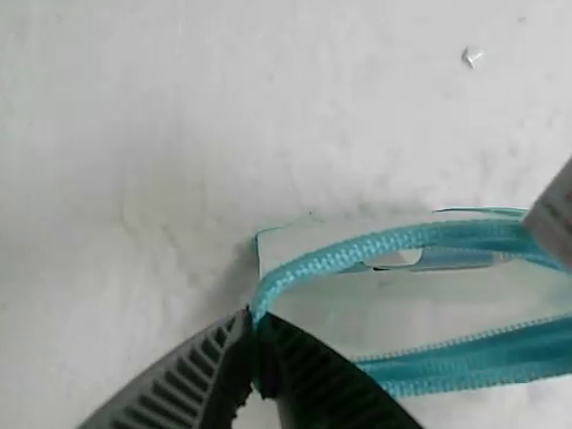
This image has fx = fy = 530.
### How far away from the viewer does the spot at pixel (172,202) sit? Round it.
30 centimeters

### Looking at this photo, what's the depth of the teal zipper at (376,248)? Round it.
15 centimeters

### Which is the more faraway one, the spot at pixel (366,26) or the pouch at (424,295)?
the spot at pixel (366,26)

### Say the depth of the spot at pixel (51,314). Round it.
29 centimeters

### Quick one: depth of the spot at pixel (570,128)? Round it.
32 centimeters

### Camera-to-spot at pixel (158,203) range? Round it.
30 centimeters

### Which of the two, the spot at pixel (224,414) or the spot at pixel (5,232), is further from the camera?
the spot at pixel (5,232)

